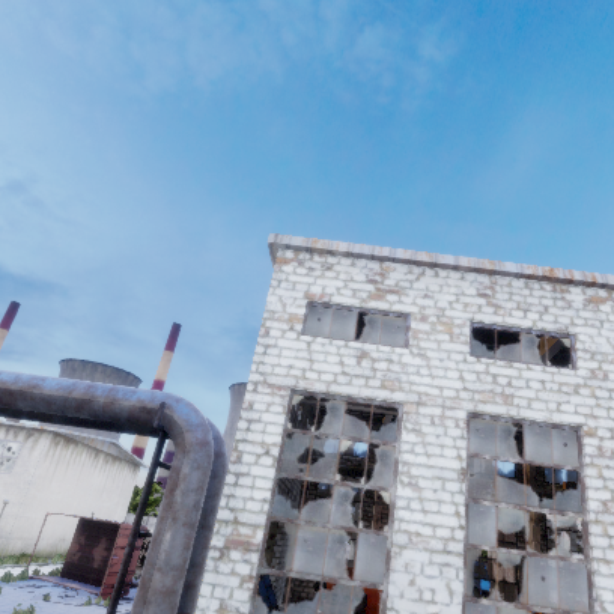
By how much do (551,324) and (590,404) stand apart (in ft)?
7.58

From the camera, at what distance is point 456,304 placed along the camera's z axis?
13045mm

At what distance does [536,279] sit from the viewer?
43.2ft

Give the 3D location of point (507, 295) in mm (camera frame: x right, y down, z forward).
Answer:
(5695, -285, 13073)

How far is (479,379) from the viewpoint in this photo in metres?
12.0

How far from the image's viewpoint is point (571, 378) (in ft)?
39.0

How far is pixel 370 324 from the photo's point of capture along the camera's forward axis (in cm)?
1806

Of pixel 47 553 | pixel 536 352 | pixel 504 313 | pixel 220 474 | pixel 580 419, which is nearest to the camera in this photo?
pixel 220 474

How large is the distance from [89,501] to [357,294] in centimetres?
3626

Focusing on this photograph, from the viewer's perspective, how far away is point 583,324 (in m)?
12.5

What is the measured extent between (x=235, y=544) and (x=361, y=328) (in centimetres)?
935

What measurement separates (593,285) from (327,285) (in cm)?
754

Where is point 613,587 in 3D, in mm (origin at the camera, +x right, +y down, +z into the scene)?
(6714, 6168, 9770)

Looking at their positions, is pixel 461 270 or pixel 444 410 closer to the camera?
pixel 444 410

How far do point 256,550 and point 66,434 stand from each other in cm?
3003

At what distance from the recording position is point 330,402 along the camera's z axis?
42.2 feet

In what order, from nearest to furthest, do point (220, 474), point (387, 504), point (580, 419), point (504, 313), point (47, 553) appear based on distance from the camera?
point (220, 474), point (580, 419), point (504, 313), point (387, 504), point (47, 553)

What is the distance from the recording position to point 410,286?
43.9 ft

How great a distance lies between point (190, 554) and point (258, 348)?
20.8ft

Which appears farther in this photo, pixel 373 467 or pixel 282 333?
pixel 373 467

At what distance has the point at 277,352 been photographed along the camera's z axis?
12751 mm

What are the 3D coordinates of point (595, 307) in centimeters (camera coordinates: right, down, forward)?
(809, 5, 1274)
